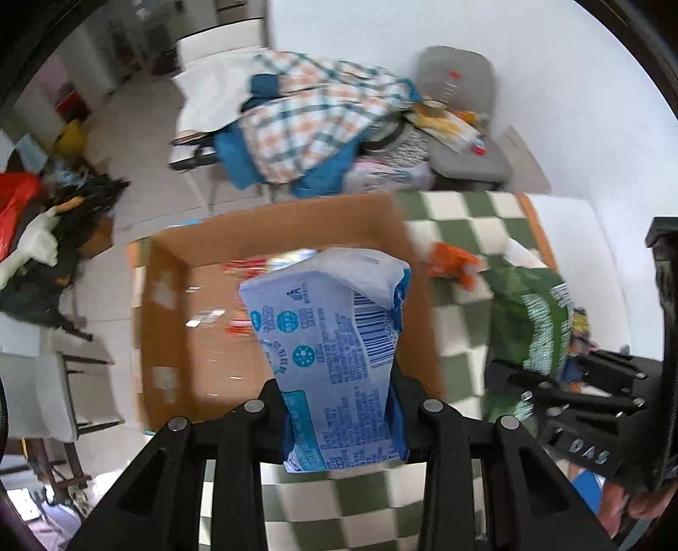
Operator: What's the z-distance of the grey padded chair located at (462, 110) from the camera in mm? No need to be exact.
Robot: about 838 mm
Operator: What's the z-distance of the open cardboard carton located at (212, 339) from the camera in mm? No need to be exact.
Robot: about 331 mm
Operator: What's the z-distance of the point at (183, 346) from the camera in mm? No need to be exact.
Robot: about 319 mm
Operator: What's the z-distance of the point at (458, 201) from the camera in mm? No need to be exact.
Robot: about 424 mm
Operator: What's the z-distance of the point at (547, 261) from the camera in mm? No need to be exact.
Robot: about 401 mm
